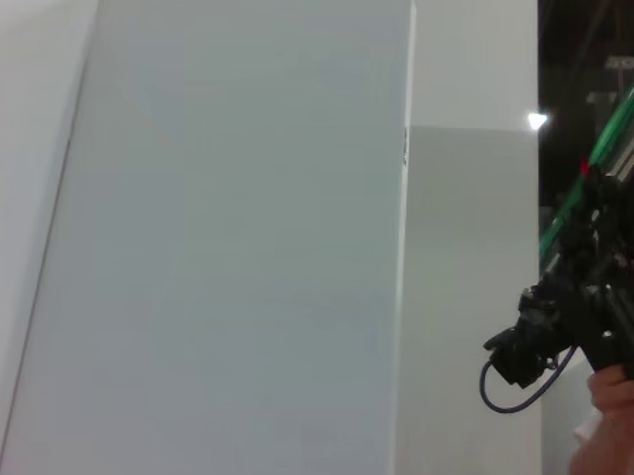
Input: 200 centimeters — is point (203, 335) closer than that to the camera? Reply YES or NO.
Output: YES.
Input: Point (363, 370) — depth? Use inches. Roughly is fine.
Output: 35 inches.
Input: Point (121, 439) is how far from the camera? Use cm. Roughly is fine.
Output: 87 centimeters.
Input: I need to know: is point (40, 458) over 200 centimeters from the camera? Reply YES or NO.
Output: NO.
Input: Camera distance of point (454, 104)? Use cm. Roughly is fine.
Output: 215 centimeters.
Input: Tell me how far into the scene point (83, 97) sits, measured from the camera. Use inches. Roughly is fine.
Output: 39 inches.
